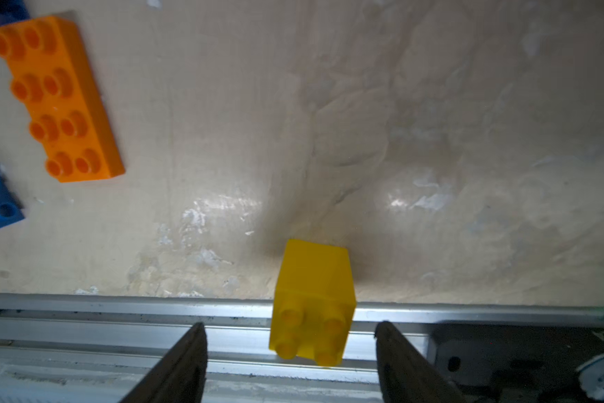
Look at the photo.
What's the planar correction from the current tool axis to the long orange lego brick at x=40, y=45? [cm] -> left 10.6, up 10.0
How far must the arm move sideways so the gripper is aligned with the yellow lego brick at x=315, y=297? [cm] -> right 0.8
How far must the jaws travel forward to reach the level of the long orange lego brick at x=40, y=45? [cm] Just the number. -> 5.2
